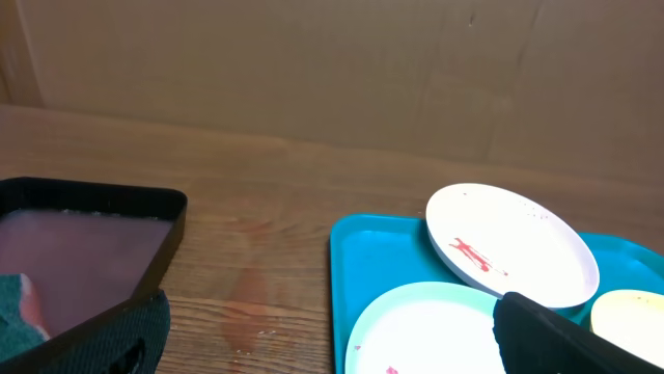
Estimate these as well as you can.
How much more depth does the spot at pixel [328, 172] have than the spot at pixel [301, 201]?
0.074 meters.
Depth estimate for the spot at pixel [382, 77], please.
0.567 meters.
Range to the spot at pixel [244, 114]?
0.600 meters.
